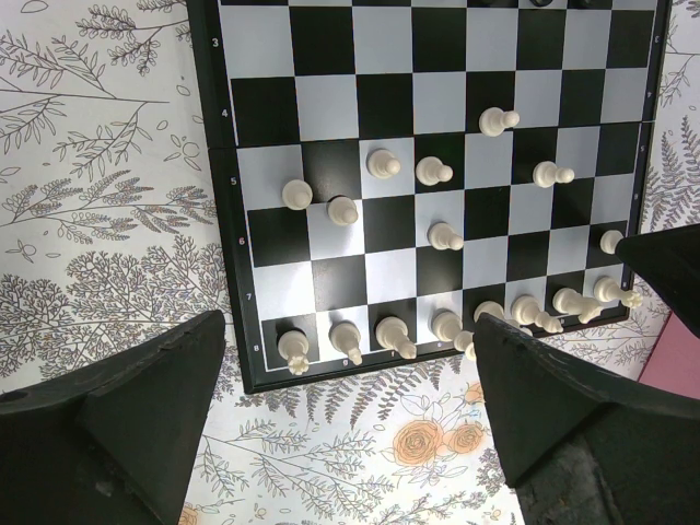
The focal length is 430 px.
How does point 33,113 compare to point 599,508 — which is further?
point 33,113

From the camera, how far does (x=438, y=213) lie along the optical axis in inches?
9.96

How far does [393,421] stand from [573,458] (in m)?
0.238

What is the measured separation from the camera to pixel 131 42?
0.205 metres

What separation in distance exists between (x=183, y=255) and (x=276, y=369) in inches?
3.34

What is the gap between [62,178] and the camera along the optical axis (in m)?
0.213

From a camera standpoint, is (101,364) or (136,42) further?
(136,42)

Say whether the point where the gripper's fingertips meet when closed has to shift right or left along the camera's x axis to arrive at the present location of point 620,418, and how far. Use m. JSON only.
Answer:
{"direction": "right", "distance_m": 0.045}

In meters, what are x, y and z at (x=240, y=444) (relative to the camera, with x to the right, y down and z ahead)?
(-0.074, 0.117, 0.280)

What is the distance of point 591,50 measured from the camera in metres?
0.251

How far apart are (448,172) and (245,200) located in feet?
0.364

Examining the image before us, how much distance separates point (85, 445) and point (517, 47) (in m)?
0.266

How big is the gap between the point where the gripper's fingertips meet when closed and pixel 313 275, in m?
0.097

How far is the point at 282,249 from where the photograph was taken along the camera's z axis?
0.771ft

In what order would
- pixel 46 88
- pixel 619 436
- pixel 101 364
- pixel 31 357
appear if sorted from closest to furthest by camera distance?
pixel 619 436 < pixel 101 364 < pixel 46 88 < pixel 31 357

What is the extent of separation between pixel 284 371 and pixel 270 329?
1.13 inches

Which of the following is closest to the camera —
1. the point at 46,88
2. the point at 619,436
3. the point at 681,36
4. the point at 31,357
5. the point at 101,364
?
the point at 619,436

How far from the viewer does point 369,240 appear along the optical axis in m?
0.246

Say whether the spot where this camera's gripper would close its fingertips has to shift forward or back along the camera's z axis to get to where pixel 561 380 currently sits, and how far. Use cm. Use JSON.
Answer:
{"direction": "back", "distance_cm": 6.3}

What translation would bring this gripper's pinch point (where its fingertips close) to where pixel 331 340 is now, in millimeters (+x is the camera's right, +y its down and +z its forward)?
(-10, 25, 105)

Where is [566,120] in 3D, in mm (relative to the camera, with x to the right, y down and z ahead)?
(131, -89, 259)

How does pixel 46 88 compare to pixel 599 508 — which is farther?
pixel 46 88

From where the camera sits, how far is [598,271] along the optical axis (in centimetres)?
29.8

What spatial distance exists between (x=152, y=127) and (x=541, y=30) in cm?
22.0

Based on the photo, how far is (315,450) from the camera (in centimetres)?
29.6

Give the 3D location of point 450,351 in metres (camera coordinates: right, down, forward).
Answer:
(0.065, 0.056, 0.282)

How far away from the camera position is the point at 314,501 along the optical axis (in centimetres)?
30.8
